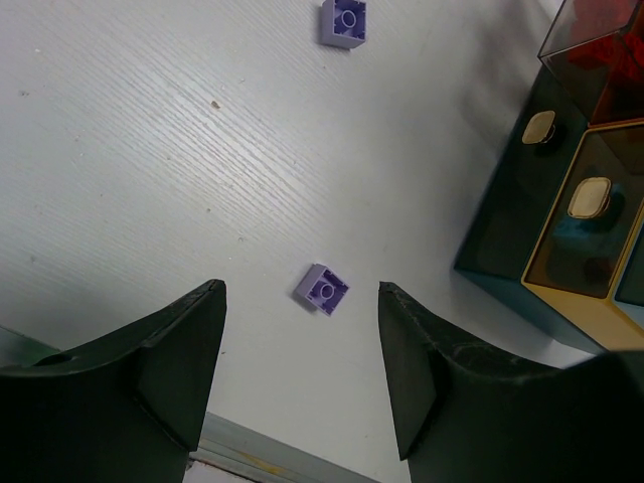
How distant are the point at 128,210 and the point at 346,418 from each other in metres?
0.275

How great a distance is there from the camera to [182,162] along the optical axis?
29.2cm

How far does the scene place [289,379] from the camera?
35.2cm

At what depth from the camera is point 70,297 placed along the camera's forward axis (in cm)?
26.9

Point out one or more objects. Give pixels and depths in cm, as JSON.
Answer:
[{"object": "purple lego", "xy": [322, 289], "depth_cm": 33.5}]

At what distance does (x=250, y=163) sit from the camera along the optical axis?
1.035 ft

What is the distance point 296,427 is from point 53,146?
297 mm

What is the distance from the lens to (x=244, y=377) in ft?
1.091

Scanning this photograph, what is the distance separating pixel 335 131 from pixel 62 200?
0.217 meters

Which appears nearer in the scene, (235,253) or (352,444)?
(235,253)

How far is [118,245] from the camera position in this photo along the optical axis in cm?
27.9

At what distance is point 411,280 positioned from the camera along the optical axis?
0.403 metres

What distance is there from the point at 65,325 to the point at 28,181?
0.324 feet

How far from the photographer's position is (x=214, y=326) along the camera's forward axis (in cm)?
13.5

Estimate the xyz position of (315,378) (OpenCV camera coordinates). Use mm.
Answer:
(1, 123, 364)

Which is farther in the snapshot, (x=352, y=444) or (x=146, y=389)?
(x=352, y=444)

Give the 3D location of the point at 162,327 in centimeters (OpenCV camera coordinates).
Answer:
(-3.7, 2.0, 9.6)

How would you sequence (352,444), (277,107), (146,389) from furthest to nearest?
1. (352,444)
2. (277,107)
3. (146,389)
